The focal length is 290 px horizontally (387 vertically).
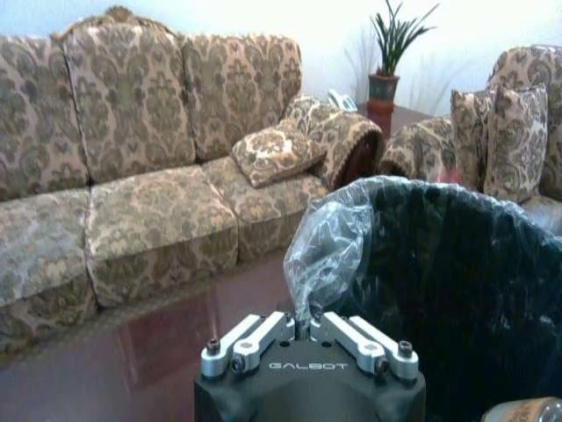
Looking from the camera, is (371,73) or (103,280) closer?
(103,280)

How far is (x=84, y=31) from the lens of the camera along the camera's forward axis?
1.331 metres

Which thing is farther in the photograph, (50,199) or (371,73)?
(371,73)

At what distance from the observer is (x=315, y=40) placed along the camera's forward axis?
2.220 meters

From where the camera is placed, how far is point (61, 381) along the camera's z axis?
1.956 feet

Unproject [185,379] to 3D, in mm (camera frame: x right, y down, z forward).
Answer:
(-208, 268, 606)

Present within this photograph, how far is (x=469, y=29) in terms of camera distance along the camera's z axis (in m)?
2.466

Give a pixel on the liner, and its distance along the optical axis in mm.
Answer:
(329, 246), 242 mm

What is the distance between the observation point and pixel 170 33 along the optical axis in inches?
60.07

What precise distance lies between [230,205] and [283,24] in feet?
4.128

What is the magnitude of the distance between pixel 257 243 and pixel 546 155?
1.467 m

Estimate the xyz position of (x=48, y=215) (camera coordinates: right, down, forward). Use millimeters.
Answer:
(-959, 12, 1162)

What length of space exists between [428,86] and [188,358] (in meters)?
3.043

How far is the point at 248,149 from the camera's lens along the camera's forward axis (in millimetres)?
1534

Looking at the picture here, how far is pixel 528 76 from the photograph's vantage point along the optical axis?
1465 millimetres

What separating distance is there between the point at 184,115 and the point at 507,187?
1596 mm

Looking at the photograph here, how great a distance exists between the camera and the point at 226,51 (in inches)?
63.43

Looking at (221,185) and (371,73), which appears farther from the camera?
(371,73)
